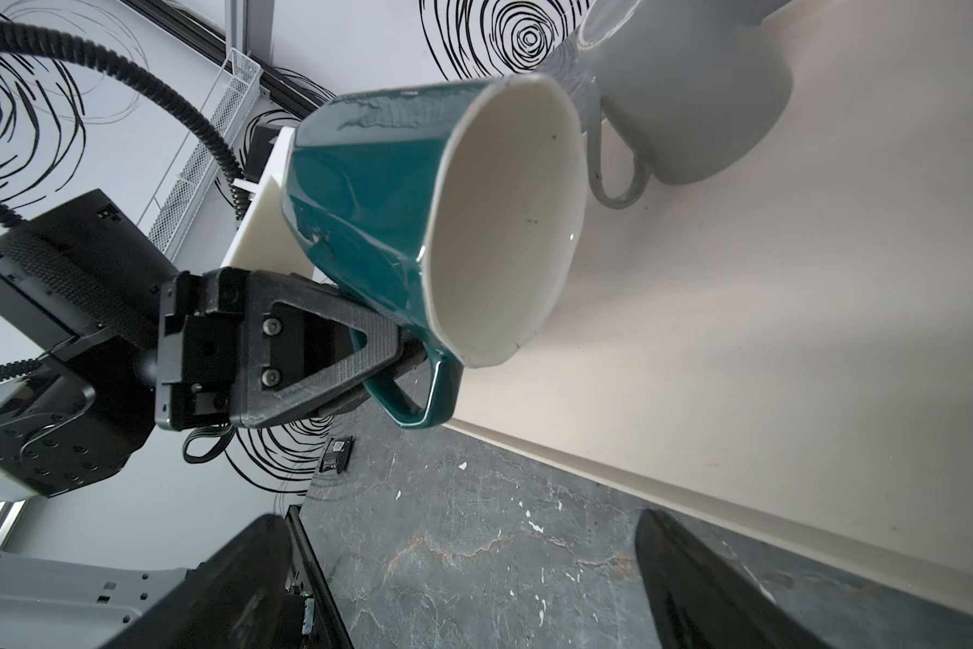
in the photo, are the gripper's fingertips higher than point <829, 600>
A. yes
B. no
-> A.
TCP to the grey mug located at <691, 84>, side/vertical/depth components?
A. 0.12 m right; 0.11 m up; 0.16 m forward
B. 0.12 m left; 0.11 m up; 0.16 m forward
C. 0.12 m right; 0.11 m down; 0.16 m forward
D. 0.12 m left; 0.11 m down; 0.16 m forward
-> A.
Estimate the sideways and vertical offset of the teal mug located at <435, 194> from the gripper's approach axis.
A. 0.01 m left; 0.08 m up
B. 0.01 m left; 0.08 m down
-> A.
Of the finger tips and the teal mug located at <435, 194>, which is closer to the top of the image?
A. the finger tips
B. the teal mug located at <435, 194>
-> B.
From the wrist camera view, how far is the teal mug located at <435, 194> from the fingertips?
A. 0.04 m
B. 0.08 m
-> B.
